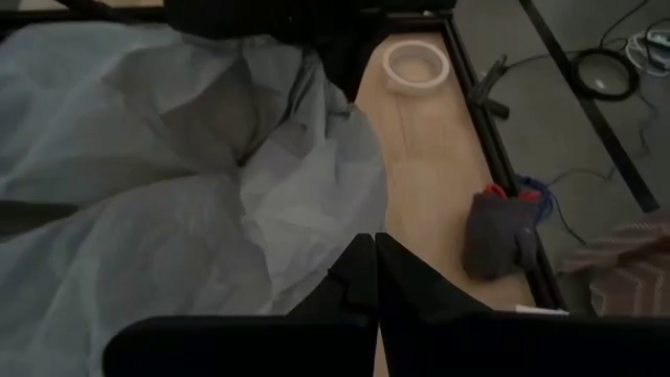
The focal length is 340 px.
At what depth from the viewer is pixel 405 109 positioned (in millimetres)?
492

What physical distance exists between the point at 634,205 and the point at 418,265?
5.224ft

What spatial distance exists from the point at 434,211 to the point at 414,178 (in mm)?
50

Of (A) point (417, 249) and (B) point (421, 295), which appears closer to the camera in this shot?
(B) point (421, 295)

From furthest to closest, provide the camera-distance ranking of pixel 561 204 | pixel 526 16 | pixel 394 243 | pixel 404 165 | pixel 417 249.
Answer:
pixel 526 16
pixel 561 204
pixel 404 165
pixel 417 249
pixel 394 243

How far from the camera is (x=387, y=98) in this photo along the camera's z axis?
0.50 metres

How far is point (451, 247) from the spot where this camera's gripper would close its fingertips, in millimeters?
315

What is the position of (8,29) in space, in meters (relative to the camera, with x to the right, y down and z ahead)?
(-0.503, -0.246, 0.515)

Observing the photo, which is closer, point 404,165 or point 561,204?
point 404,165

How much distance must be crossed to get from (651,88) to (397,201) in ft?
5.93

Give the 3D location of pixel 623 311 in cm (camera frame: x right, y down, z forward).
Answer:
(75.6, 31.9, 89.1)

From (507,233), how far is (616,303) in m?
0.85

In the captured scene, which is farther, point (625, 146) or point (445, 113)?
point (625, 146)

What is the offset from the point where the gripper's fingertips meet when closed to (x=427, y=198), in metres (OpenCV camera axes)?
(0.101, -0.009, 0.316)

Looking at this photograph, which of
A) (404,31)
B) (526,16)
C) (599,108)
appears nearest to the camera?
(404,31)

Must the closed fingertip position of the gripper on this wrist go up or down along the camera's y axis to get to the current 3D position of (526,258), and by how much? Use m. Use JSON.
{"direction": "down", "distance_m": 0.048}

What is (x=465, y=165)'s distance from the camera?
0.45 meters

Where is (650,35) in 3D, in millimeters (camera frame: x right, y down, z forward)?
(1556, -778, 1679)

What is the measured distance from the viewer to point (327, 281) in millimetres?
73

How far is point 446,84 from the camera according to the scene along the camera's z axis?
0.52m

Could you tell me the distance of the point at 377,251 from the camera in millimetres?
90

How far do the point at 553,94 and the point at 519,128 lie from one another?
277 mm

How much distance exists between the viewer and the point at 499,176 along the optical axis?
428 millimetres

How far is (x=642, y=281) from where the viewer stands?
841 millimetres

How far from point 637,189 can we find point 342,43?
5.146ft

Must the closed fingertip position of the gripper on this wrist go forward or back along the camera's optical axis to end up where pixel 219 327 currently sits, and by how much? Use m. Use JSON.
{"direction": "back", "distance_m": 0.075}

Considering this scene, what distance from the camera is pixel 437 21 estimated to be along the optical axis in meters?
0.56
